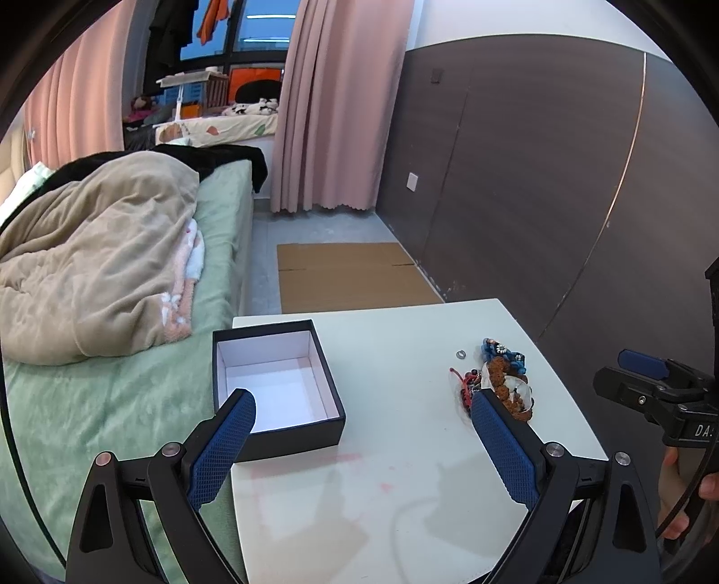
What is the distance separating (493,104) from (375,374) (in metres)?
1.03

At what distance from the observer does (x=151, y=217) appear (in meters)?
0.40

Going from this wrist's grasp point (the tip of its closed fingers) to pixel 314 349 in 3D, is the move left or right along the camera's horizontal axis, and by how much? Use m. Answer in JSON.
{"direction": "left", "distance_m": 0.047}

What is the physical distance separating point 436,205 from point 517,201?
18.84 inches

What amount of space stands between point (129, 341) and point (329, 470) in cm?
28.5

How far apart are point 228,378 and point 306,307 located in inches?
30.42

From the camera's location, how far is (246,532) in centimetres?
16.1

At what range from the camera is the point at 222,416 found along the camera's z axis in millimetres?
83

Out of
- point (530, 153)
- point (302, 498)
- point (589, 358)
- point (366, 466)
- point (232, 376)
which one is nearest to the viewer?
point (302, 498)

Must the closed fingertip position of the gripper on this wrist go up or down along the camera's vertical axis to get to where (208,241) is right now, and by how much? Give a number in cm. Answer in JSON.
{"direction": "up", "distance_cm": 17.9}

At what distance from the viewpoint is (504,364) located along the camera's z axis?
0.31 meters

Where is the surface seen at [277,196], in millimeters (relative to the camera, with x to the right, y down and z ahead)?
(-491, -679, 1473)

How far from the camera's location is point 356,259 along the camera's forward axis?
1.35m

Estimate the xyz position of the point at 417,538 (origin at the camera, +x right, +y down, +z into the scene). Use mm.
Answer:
(49, 198, 179)

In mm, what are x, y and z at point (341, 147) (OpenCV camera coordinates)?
(-119, -966, 1416)

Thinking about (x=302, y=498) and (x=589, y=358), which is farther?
(x=589, y=358)

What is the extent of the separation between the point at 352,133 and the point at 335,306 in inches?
41.70

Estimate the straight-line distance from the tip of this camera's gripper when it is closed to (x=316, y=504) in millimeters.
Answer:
151

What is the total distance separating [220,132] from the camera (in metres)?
1.20

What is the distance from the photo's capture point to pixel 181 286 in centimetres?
35.2

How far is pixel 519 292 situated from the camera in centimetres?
78.6

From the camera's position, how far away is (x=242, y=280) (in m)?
0.66

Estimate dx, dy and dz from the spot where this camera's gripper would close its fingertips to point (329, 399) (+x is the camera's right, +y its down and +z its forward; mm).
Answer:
(-29, 44, 111)

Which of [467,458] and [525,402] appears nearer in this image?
[467,458]

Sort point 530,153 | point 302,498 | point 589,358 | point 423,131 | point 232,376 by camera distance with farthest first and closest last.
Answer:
point 423,131, point 530,153, point 589,358, point 232,376, point 302,498

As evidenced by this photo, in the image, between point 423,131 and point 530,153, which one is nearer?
point 530,153

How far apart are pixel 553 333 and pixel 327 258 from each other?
40.40 inches
